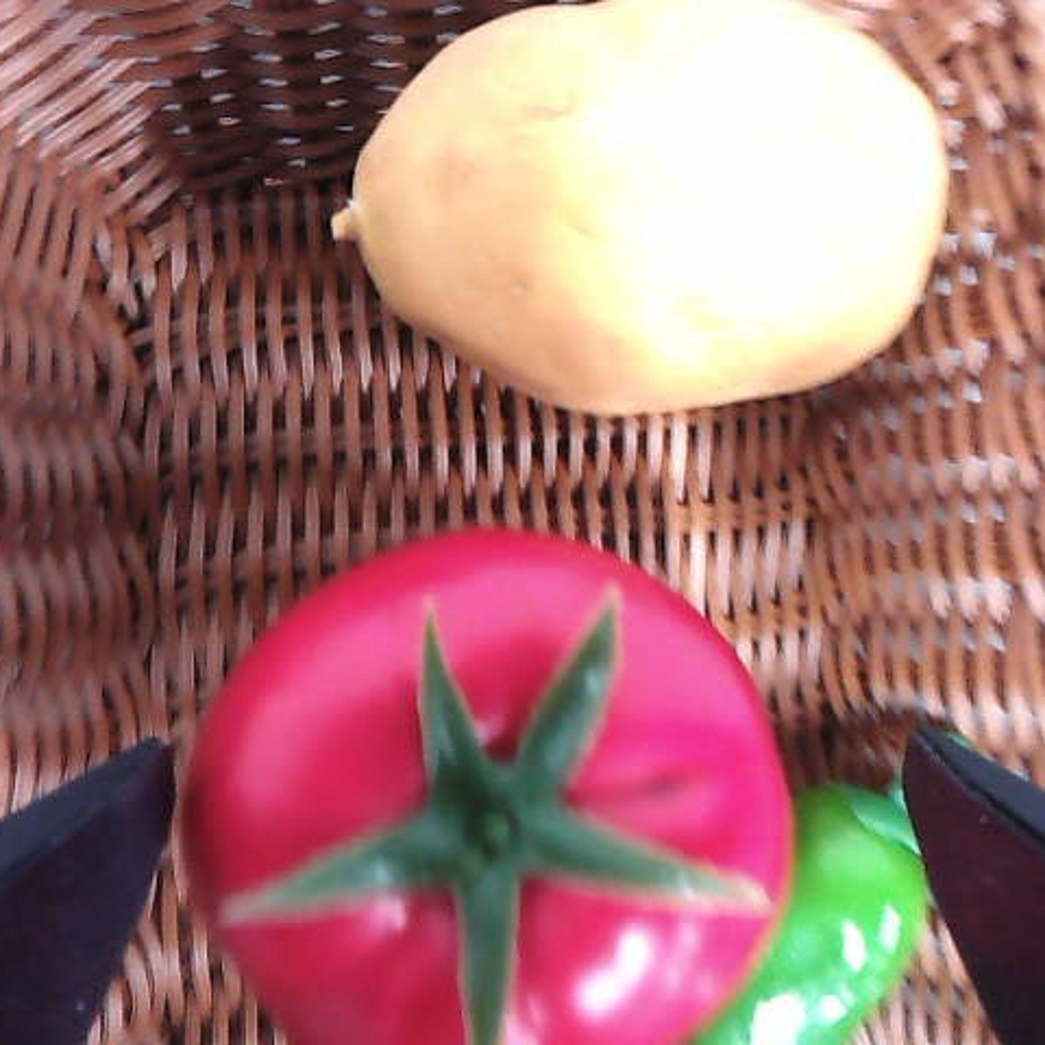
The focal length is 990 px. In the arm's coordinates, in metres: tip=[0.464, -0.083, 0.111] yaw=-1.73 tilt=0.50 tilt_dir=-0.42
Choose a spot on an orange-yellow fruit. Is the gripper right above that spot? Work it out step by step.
Orange-yellow fruit: pixel (669, 197)
Spot straight below the gripper: (551, 761)
Gap right in the picture: about 0.016 m
Gap up in the picture: about 0.075 m
Picture right, in the arm's axes = (cos(yaw), sin(yaw)) = (cos(-1.73), sin(-1.73)) = (-0.159, -0.987)
Picture up, in the arm's axes = (-sin(yaw), cos(yaw)) = (0.987, -0.159)
Move = gap right * picture right + gap up * picture up = 0.016 * (-0.159, -0.987) + 0.075 * (0.987, -0.159) = (0.071, -0.028) m
Goal = tip + move = (0.464, -0.083) + (0.071, -0.028) = (0.535, -0.111) m
Distance to move = sqrt(0.071^2 + (-0.028)^2) = 0.076 m
Lined up (within 0.02 m)? 0.076 >= 0.02, so no
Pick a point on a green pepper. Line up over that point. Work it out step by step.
Green pepper: pixel (832, 924)
Spot straight below the gripper: (551, 761)
Gap right in the picture: about 0.052 m
Gap up in the picture: about -0.032 m
Picture right, in the arm's axes = (cos(yaw), sin(yaw)) = (cos(-1.73), sin(-1.73)) = (-0.159, -0.987)
Picture up, in the arm's axes = (-sin(yaw), cos(yaw)) = (0.987, -0.159)
Move = gap right * picture right + gap up * picture up = 0.052 * (-0.159, -0.987) + (-0.032) * (0.987, -0.159) = (-0.040, -0.046) m
Goal = tip + move = (0.464, -0.083) + (-0.040, -0.046) = (0.424, -0.129) m
Distance to move = sqrt((-0.040)^2 + (-0.046)^2) = 0.061 m
Lined up already (within 0.02 m)? 0.061 >= 0.02, so no
